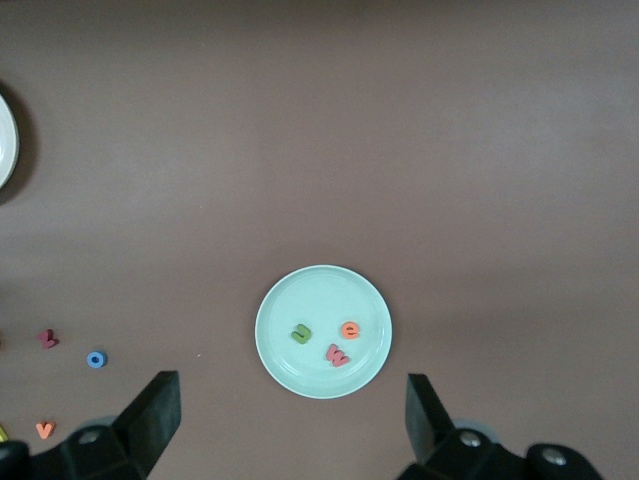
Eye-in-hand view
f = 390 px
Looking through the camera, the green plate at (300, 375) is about 58 centimetres away.
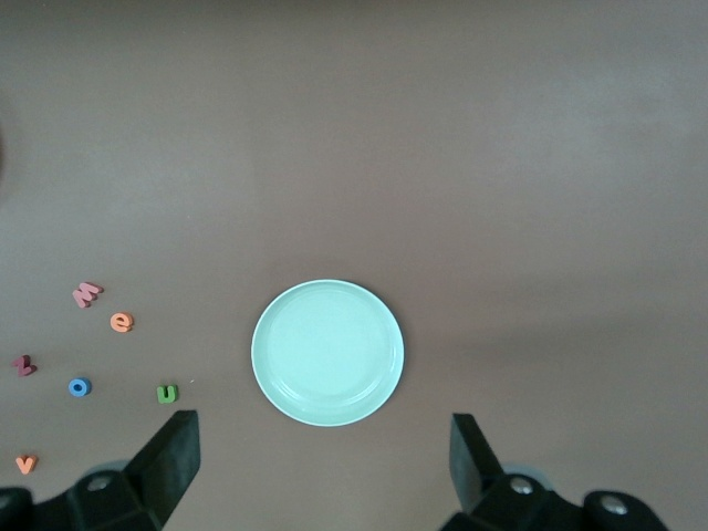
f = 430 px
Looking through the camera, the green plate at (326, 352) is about 57 centimetres away.
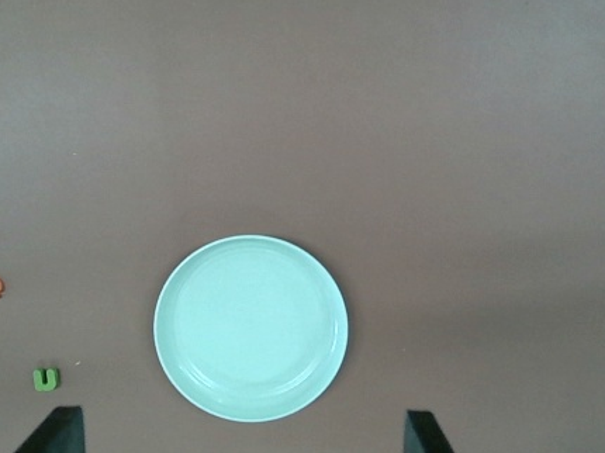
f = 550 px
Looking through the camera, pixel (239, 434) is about 59 centimetres away.
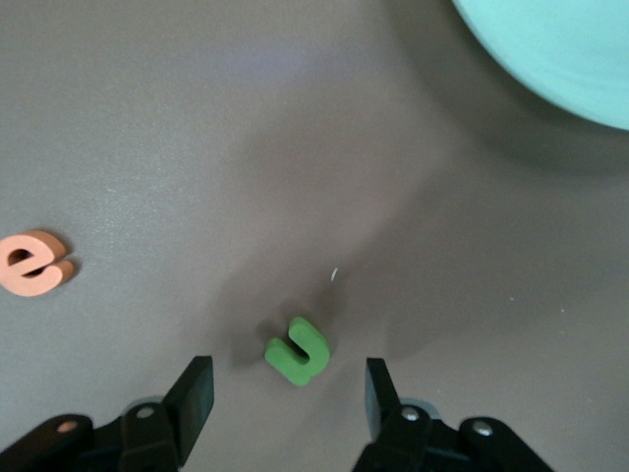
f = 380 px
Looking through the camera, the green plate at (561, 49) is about 15 centimetres away.
